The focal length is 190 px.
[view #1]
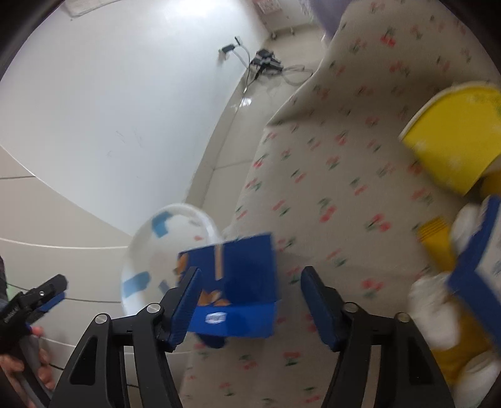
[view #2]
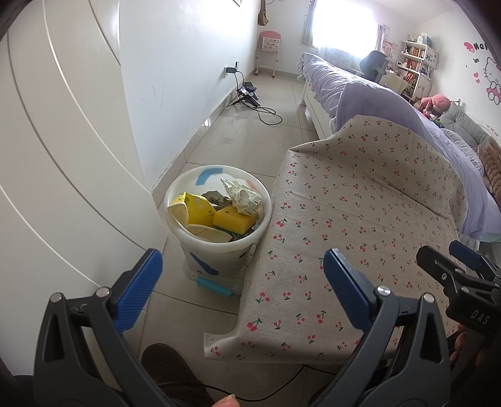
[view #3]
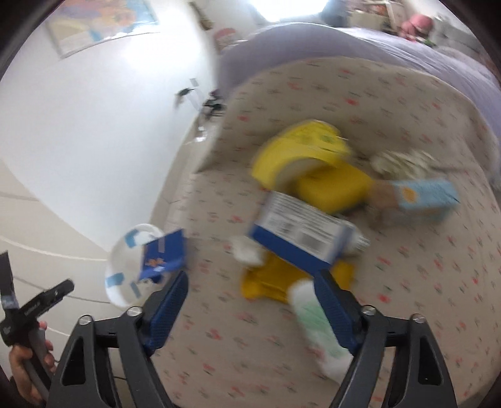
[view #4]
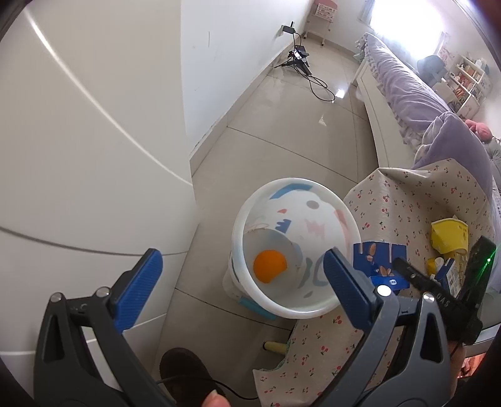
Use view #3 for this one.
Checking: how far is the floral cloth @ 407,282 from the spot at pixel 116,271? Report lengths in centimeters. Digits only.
52.6
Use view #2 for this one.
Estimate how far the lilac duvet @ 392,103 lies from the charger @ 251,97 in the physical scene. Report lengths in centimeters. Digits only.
124.1
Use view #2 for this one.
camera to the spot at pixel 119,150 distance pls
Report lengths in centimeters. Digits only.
28.8
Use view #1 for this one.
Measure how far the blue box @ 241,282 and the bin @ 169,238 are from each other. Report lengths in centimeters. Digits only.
22.2
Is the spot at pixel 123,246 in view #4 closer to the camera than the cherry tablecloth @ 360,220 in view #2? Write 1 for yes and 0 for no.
1
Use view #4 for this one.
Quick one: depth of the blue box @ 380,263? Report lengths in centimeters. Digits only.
19.0
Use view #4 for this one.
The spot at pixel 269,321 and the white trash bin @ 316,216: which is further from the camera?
spot at pixel 269,321
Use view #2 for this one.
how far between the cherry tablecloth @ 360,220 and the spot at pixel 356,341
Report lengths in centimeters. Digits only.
21.8
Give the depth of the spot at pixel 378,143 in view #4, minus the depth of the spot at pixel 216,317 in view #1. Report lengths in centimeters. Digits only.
62.4
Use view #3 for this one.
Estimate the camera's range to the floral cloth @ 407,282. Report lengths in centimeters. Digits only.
15.3
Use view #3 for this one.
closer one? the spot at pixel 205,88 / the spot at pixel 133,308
spot at pixel 133,308
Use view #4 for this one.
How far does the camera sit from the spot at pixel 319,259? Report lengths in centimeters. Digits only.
31.8
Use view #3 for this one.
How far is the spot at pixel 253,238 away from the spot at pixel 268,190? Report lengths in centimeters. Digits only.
10.7
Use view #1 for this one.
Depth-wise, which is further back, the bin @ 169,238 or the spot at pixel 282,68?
spot at pixel 282,68
